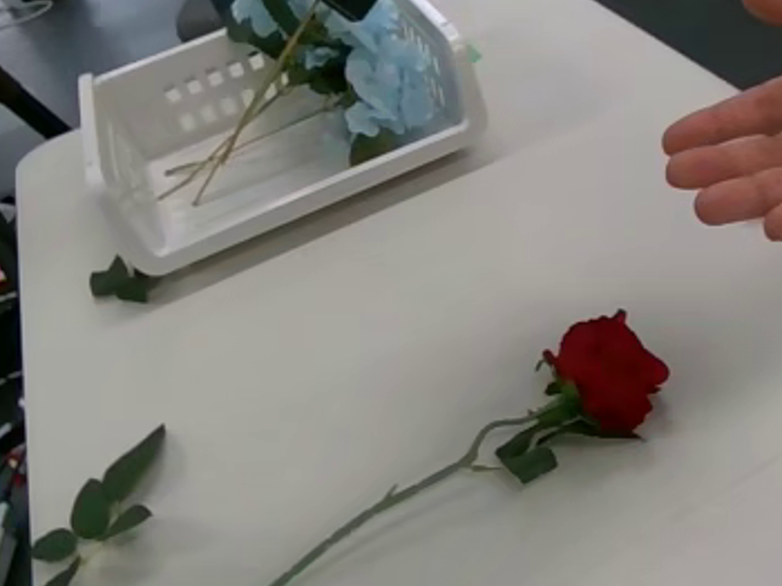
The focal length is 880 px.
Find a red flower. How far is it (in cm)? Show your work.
Position in the image: (613, 379)
Endpoints: (576, 324), (646, 417)
Size in the image = √((646 - 576)² + (417 - 324)²) = 116 px
True size ≈ 7.9 cm
Distance = focal length · true size / size in the image = 880 · 7.9 / 116 = 59.9 cm
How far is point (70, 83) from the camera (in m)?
3.109
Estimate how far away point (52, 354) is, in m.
0.792
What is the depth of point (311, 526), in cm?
59.7
